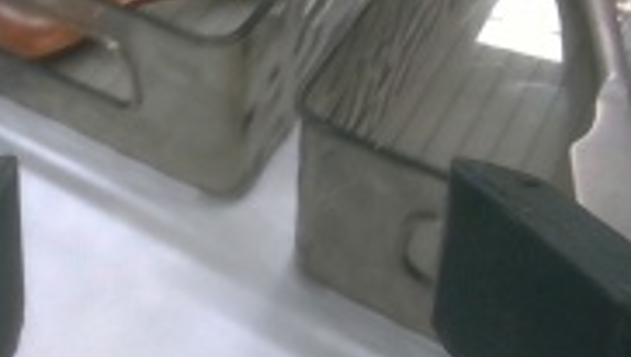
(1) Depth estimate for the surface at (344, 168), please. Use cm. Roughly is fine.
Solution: Depth: 19 cm.
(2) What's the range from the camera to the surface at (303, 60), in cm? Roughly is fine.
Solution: Its depth is about 26 cm.
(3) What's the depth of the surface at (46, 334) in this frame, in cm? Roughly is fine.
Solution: 22 cm, roughly.
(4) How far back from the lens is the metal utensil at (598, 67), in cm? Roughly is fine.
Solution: Approximately 28 cm.
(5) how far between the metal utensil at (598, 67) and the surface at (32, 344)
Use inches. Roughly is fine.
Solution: approx 8 in
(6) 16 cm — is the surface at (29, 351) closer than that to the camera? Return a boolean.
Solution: false
